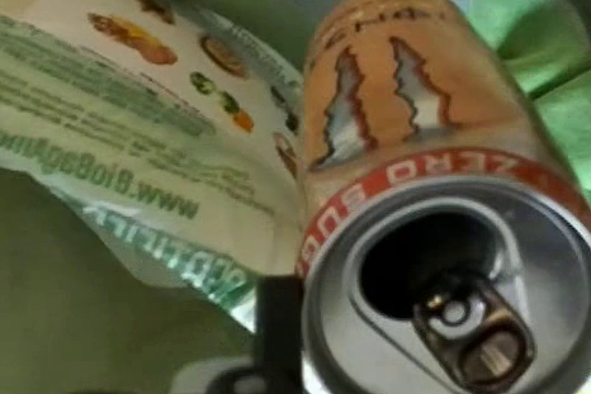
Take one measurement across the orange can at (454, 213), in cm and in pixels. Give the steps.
Real span ≈ 4.8 cm
Endpoints: (307, 222), (589, 205)
Span in the image = √((589 - 307)² + (222 - 205)²) = 283 px
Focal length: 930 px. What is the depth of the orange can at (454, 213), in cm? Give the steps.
Depth = focal length · real span / span in the image = 930 · 4.8 / 283 = 15.8 cm
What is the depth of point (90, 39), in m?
0.291
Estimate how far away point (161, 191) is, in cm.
24.0
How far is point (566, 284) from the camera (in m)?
0.158
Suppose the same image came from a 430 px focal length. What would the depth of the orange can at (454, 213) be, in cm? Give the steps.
Depth = focal length · real span / span in the image = 430 · 4.8 / 283 = 7.3 cm
